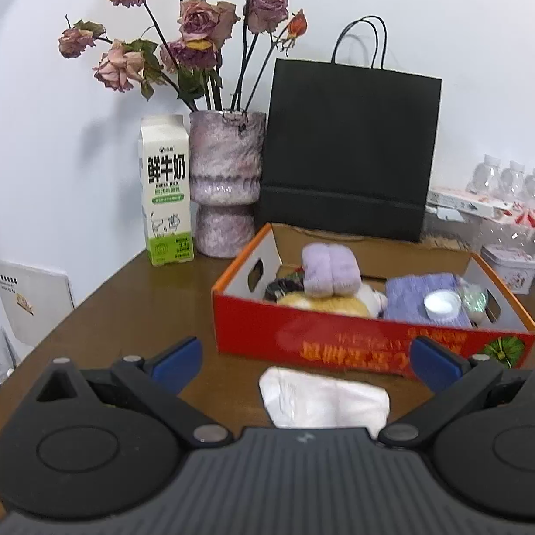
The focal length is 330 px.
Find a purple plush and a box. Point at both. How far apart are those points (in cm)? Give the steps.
Purple plush: pixel (331, 272), depth ≈ 30.0 cm
Box: pixel (252, 327), depth ≈ 29.4 cm
Offset in the image plane ≈ 8.9 cm
Depth offset = 30.0 − 29.4 = 0.6 cm
Distance = √(offset in the image plane² + depth offset²) = √(8.9² + 0.6²) = 8.9 cm
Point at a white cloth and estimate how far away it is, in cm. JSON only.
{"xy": [298, 399], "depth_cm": 25.4}
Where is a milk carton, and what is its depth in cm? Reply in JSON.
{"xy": [164, 148], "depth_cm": 42.2}
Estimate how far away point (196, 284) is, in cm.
44.0
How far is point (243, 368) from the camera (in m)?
0.30
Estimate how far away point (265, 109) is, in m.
0.54
